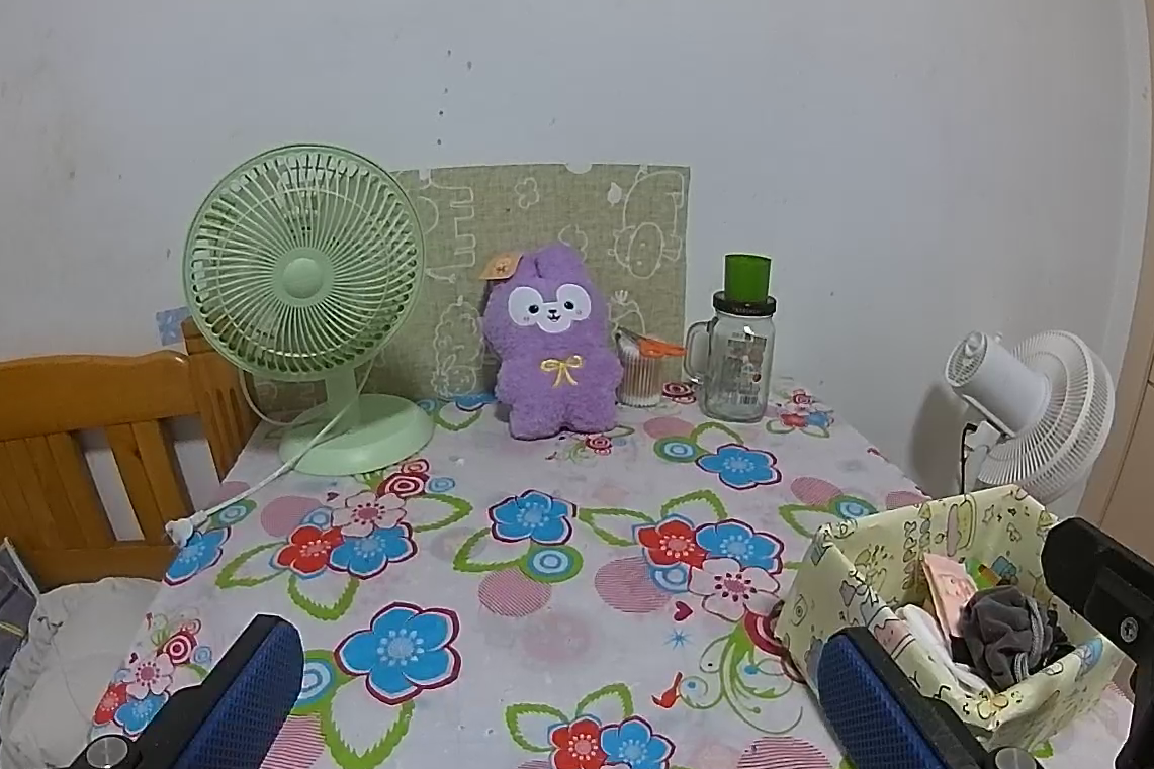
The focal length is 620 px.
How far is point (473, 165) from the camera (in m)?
0.662
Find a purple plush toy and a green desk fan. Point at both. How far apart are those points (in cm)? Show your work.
Purple plush toy: at (551, 350), depth ≈ 64.6 cm
Green desk fan: at (308, 294), depth ≈ 47.5 cm
Offset in the image plane ≈ 20.0 cm
Depth offset = 64.6 - 47.5 = 17.1 cm
Total distance = √(offset in the image plane² + depth offset²) = √(20.0² + 17.1²) = 26.3 cm
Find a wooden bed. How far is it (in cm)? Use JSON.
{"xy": [25, 456], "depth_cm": 65.8}
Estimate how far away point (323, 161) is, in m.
0.445
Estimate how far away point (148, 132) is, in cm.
56.2
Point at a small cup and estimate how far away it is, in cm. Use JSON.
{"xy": [639, 375], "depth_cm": 71.8}
